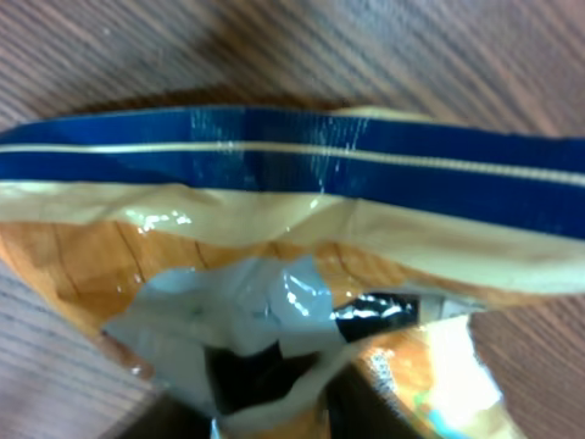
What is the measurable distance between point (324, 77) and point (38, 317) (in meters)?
0.124

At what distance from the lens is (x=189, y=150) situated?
4.15 inches

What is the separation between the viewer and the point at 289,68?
0.339 feet

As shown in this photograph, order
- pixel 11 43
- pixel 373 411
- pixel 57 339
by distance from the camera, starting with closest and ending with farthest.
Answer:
pixel 373 411 < pixel 11 43 < pixel 57 339

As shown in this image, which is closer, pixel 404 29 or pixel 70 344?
pixel 404 29

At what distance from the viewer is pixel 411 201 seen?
4.47 inches

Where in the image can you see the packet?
(285, 232)

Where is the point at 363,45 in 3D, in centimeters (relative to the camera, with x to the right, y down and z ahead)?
(1.8, -4.5, 10.2)

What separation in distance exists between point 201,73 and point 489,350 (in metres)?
0.138

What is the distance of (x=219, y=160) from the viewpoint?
0.350 ft

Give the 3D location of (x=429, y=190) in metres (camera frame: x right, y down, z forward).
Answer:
(0.038, -0.008, 0.113)

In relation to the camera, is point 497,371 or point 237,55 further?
point 497,371

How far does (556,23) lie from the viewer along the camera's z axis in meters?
0.103

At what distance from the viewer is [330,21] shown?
99mm

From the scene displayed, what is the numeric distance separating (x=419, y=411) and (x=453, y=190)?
0.287ft

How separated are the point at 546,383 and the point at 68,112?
193mm

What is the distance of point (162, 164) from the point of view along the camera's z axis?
0.347ft

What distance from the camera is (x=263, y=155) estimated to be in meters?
0.108
